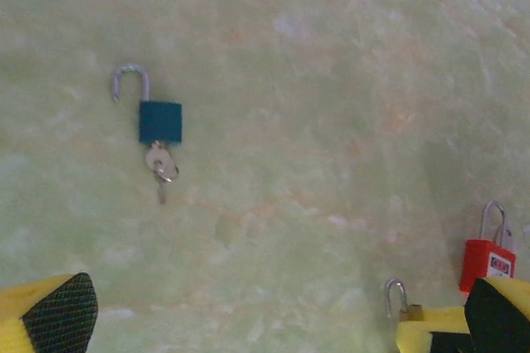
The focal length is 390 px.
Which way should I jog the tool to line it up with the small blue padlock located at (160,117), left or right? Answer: left
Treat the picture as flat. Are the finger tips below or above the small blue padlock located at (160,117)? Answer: below
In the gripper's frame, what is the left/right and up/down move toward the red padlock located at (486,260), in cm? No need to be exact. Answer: 17 cm right, then 16 cm down
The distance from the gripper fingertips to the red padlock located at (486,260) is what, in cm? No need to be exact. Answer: 28 cm
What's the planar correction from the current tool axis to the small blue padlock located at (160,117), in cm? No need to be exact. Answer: 7 cm left, then 2 cm down
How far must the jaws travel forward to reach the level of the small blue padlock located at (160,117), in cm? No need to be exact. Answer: 14 cm
